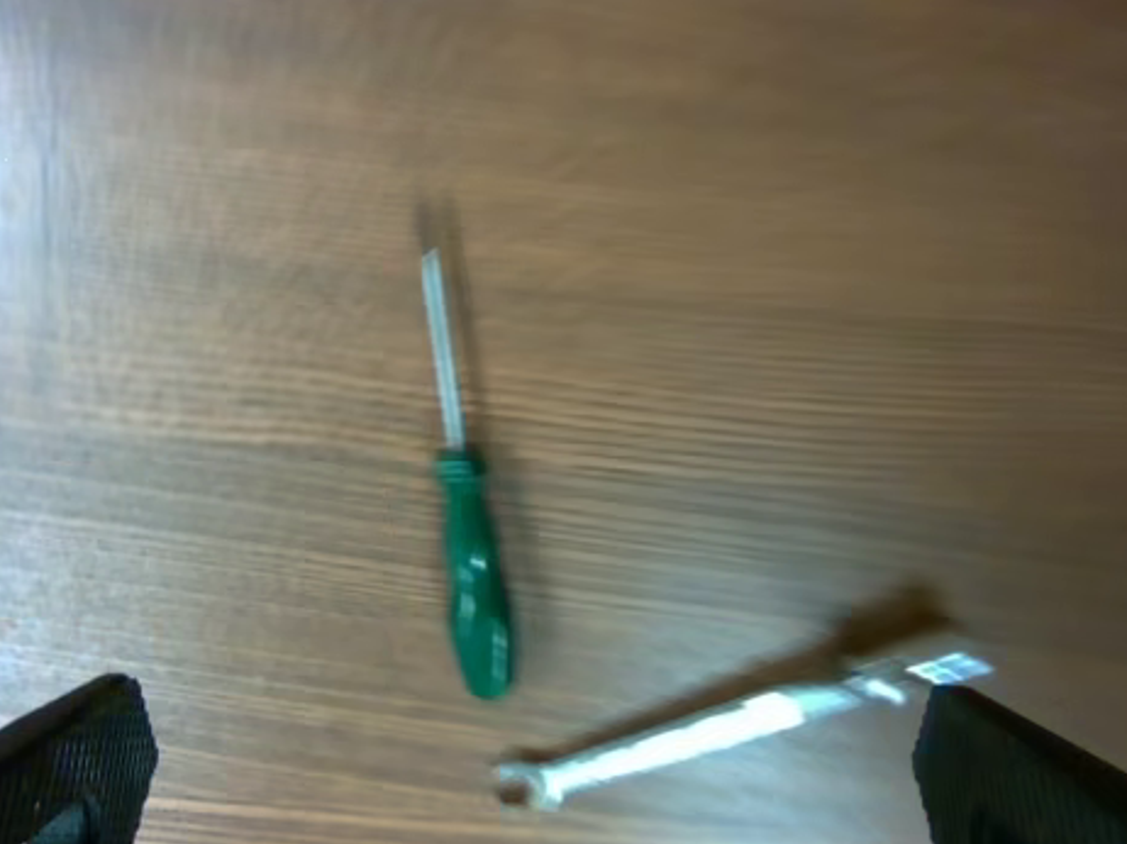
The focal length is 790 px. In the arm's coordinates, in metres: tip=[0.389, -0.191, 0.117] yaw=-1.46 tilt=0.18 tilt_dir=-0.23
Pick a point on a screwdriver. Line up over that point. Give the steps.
Screwdriver: at (476, 601)
Where the gripper would land: (506, 440)
Offset right in the picture ≈ -0.009 m
Offset up in the picture ≈ -0.041 m
Picture right, in the arm's axes = (cos(yaw), sin(yaw)) = (cos(-1.46), sin(-1.46)) = (0.111, -0.994)
Picture up, in the arm's axes = (-sin(yaw), cos(yaw)) = (0.994, 0.111)
Move = offset right * picture right + offset up * picture up = -0.009 * (0.111, -0.994) + (-0.041) * (0.994, 0.111) = (-0.042, 0.004) m
Goal = tip + move = (0.389, -0.191) + (-0.042, 0.004) = (0.347, -0.187) m
Length of the move = sqrt((-0.042)^2 + 0.004^2) = 0.042 m
Lined up before moving (within 0.02 m)? 0.042 >= 0.02, so no
